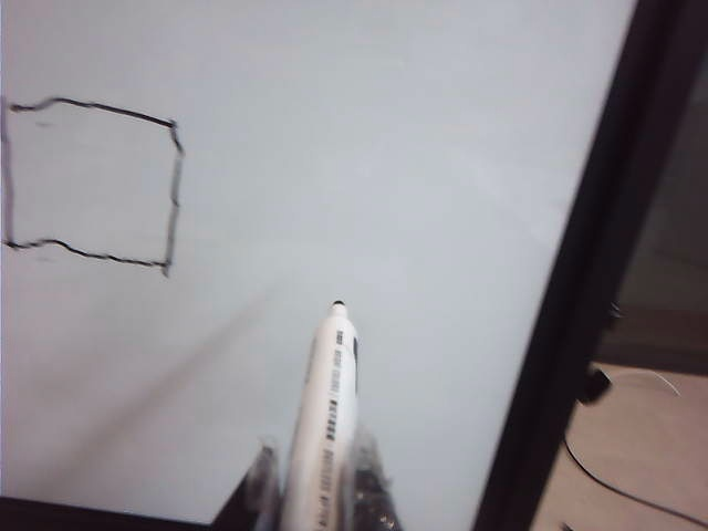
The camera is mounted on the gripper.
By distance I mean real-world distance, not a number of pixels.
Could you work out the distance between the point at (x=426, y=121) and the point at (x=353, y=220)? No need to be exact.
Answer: 7 cm
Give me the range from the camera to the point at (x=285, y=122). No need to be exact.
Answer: 28 cm
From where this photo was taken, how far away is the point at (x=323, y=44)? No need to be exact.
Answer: 26 cm
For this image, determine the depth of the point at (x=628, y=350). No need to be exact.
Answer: 213 cm
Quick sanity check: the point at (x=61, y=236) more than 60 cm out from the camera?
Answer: no
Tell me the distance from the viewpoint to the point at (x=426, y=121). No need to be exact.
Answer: 27 cm
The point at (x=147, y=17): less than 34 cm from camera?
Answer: yes
